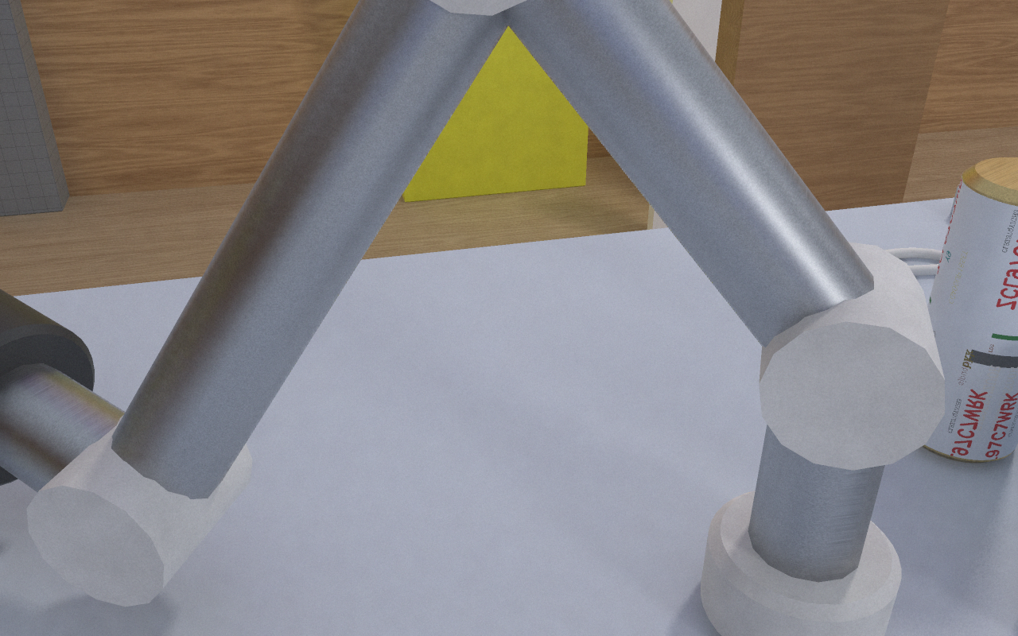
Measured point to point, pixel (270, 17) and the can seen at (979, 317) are 2.481 m apart.
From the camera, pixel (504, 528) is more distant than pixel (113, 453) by 0.084 m.
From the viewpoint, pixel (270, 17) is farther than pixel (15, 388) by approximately 2.220 m.
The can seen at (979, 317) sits 0.389 m from the camera.
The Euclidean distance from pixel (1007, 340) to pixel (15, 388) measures 0.398 m.
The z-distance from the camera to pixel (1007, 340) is 0.388 m.
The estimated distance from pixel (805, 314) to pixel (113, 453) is 0.227 m.
